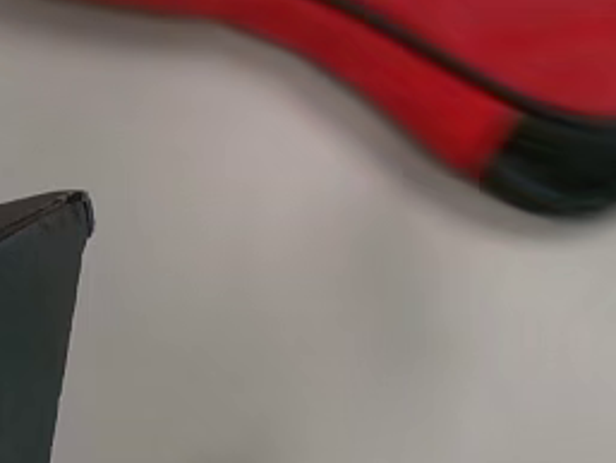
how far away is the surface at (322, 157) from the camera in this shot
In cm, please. Maybe 20.7 cm.
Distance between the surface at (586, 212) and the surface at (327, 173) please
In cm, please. About 5.6 cm, straight-line.
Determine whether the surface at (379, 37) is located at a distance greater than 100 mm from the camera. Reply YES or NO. YES
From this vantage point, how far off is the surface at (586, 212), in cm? Estimated at 20.2 cm.
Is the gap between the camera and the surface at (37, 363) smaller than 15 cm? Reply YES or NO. YES
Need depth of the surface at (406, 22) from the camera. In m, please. Roughly 0.204 m.
